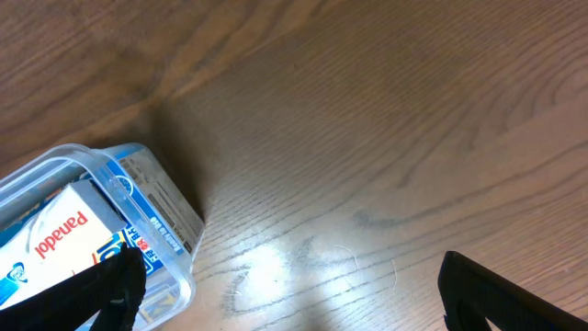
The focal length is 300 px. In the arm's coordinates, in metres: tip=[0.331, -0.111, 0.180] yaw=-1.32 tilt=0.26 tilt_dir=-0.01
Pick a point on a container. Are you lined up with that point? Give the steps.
Container: pixel (163, 229)
Where the gripper would land: (278, 164)
Gap right in the image ≈ -0.085 m
Gap up in the image ≈ -0.036 m
Image right, in the arm's axes = (cos(yaw), sin(yaw)) = (cos(-1.32), sin(-1.32)) = (0.248, -0.969)
Image up, in the arm's axes = (-sin(yaw), cos(yaw)) = (0.969, 0.248)
Move = gap right × image right + gap up × image up = -0.085 × (0.248, -0.969) + (-0.036) × (0.969, 0.248) = (-0.056, 0.073) m
New position = tip + move = (0.331, -0.111) + (-0.056, 0.073) = (0.275, -0.038) m
Length of the move = √((-0.056)² + 0.073²) = 0.092 m
Lined up (within 0.02 m)? 0.092 ≥ 0.02, so no
